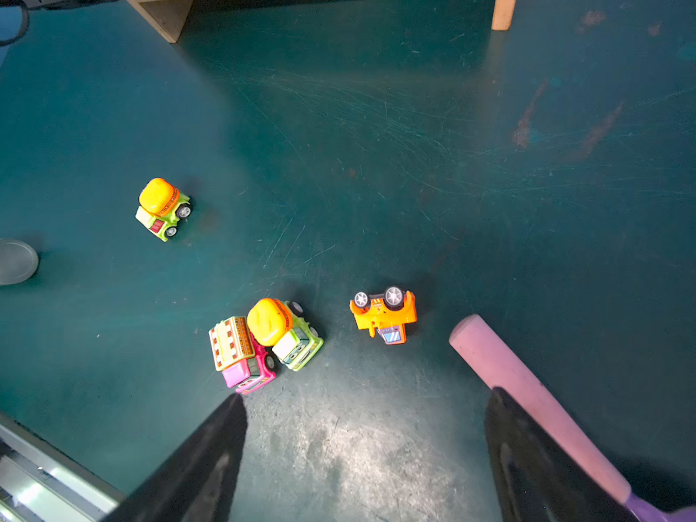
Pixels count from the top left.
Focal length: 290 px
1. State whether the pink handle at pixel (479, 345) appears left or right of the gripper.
Right.
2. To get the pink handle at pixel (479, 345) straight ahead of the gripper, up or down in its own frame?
Down.
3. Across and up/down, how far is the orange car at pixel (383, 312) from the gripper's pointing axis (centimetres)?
Right 1.9 cm / down 3.9 cm.
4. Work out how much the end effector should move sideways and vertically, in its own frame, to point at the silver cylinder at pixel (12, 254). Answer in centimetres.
Left 37.5 cm / down 7.0 cm.
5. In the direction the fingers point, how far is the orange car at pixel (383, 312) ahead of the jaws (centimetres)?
9.1 cm.
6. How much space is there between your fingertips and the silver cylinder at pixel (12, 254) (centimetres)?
44.0 cm.
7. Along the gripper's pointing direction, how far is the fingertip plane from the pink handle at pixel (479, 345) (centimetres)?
6.8 cm.
